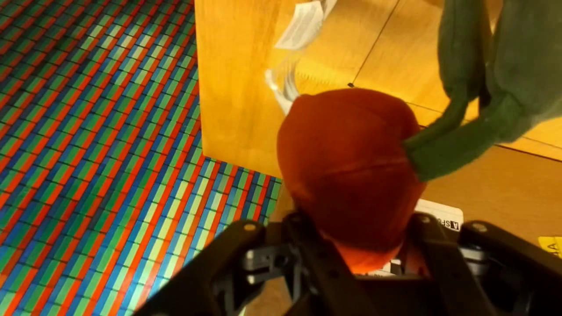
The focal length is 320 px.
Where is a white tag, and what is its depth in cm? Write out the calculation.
Pixel: (301, 32)
Opposite edges: (291, 21), (317, 34)
Size in pixels = √((317 - 291)² + (34 - 21)²) = 29 px
True size ≈ 2.3 cm
Depth = focal length × true size / size in pixels = 320 × 2.3 / 29 = 25.4 cm
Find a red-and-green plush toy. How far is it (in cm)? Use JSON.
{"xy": [360, 161], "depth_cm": 12.4}
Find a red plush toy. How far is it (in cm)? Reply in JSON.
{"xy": [354, 185], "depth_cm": 12.4}
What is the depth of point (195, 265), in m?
0.10
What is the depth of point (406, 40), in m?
0.24
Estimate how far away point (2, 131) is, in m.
0.72
